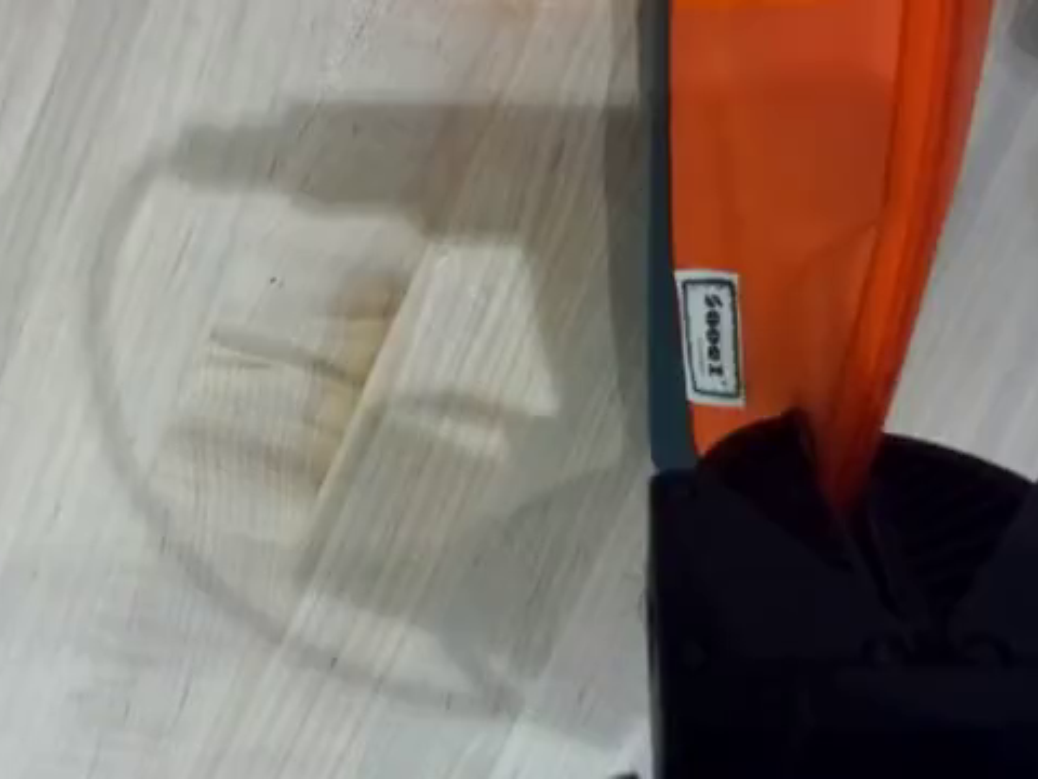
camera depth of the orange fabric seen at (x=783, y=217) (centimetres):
18.8
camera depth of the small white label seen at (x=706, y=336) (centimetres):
20.6
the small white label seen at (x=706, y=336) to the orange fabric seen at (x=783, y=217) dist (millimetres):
36
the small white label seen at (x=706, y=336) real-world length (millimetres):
35
